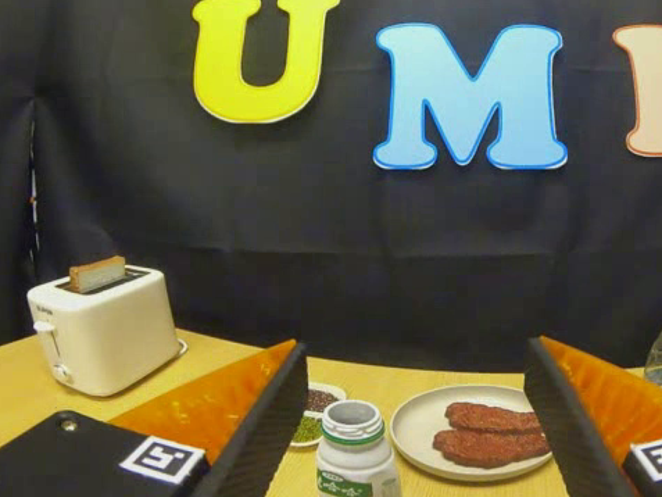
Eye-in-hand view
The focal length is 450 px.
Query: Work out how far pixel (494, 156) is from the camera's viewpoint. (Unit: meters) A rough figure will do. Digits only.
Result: 0.70
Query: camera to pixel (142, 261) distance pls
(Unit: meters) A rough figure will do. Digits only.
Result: 0.94
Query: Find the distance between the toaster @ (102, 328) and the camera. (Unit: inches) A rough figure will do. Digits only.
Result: 22
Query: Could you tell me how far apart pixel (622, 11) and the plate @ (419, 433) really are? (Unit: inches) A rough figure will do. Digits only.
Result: 34
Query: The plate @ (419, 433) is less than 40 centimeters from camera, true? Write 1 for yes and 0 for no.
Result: 0
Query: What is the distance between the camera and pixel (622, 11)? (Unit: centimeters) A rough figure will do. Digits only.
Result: 59
